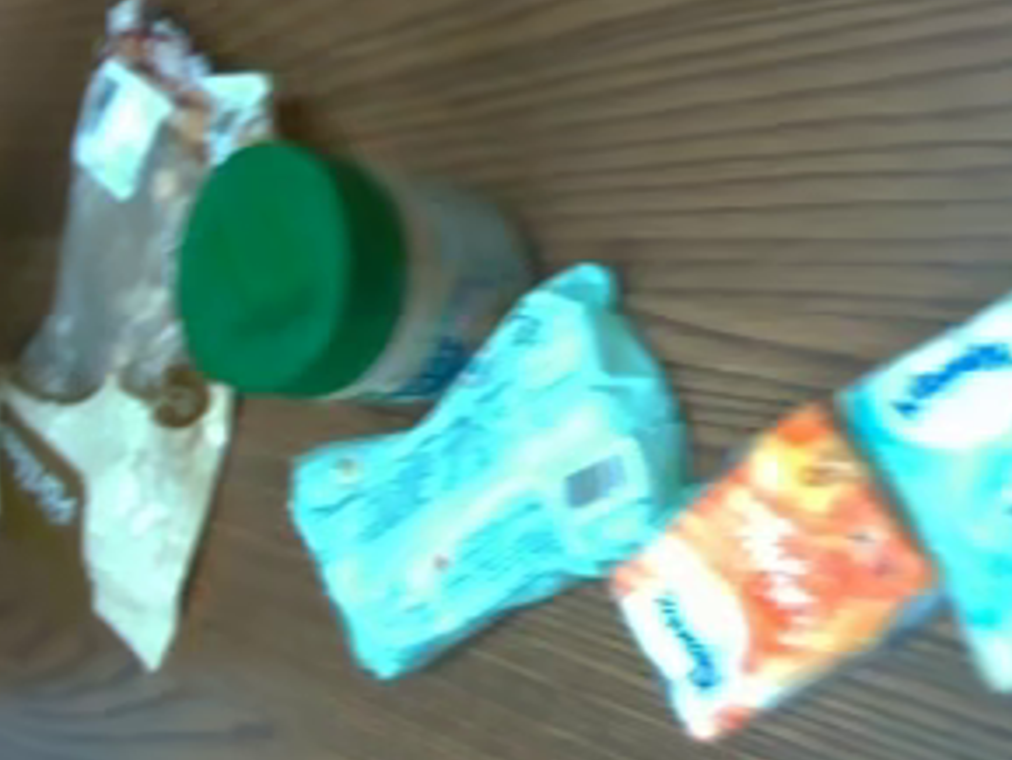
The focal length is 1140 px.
[request] is the green-lidded jar near (x=355, y=274) more than 0.1 m across
[reply] No
[request] For grasp planning: is the width of the teal packet near (x=470, y=509) more than 0.026 m?
[reply] Yes
[request] Please state how far the teal packet near (x=470, y=509) has to travel left/right, up/down and forward/back, in directions relative to the camera, to get to the green-lidded jar near (x=355, y=274). Answer in m. Positive means right and up and forward.
[reply] [-0.025, +0.062, -0.046]
